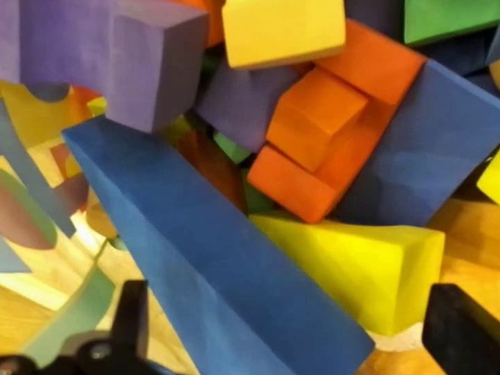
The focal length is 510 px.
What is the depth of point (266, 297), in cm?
18.1
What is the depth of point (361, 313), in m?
0.20
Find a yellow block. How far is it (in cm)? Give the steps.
Pixel: (285, 30)
Opposite edges: (224, 32), (344, 32)
Size in pixels = 344 - 224 = 120 px
True size ≈ 3.7 cm
Distance = focal length × true size / size in pixels = 510 × 3.7 / 120 = 15.7 cm
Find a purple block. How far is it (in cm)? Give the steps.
Pixel: (236, 103)
Opposite edges: (211, 78), (273, 111)
Size in pixels = √((273 - 211)² + (111 - 78)²) = 70 px
True size ≈ 2.9 cm
Distance = focal length × true size / size in pixels = 510 × 2.9 / 70 = 21.1 cm
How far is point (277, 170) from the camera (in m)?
0.21
